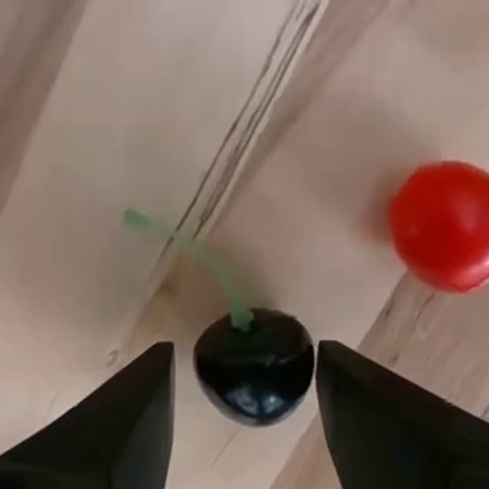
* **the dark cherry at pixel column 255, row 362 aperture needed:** 25 mm.
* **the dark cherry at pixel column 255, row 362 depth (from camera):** 101 mm.
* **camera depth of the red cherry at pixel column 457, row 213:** 93 mm.
